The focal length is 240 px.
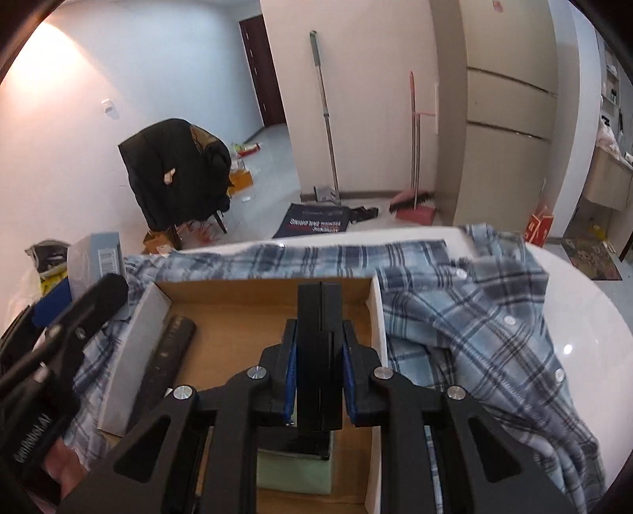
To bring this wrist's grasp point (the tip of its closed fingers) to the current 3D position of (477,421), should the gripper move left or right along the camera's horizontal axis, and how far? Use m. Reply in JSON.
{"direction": "right", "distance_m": 0.047}

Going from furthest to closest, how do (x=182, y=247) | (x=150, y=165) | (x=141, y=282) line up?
(x=182, y=247) > (x=150, y=165) > (x=141, y=282)

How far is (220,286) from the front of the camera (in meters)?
0.223

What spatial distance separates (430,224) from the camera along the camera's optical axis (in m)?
1.361

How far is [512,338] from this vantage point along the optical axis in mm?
150

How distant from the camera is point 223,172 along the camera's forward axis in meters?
1.238

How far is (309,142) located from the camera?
4.640 ft

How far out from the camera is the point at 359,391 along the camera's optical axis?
71mm

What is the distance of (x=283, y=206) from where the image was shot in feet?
5.911

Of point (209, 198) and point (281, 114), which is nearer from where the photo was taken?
point (209, 198)

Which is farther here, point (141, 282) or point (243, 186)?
point (243, 186)

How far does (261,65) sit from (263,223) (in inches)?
128.82

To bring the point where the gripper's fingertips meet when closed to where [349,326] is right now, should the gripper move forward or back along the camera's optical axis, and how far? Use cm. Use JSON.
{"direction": "back", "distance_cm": 2.0}

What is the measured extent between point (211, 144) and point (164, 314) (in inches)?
47.46

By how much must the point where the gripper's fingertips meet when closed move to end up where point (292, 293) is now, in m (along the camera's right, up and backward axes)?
(-0.021, 0.010, -0.089)

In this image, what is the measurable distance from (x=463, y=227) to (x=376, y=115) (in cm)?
125.2

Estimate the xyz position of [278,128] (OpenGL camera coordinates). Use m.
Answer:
(-0.621, 2.299, -3.626)

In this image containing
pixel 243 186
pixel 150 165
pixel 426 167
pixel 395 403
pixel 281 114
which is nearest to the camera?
pixel 395 403

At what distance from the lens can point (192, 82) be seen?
1.873 meters

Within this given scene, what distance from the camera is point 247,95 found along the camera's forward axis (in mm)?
3093

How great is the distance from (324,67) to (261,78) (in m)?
3.010

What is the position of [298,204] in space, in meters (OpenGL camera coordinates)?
(-0.118, 0.427, -1.695)

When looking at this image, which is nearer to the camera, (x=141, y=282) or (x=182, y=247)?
(x=141, y=282)

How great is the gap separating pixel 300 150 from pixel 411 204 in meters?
0.787

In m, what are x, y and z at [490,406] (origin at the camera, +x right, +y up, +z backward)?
(0.132, -0.107, -0.123)

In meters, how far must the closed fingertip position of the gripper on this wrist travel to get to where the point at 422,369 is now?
0.110

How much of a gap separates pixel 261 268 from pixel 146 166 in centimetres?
128.9
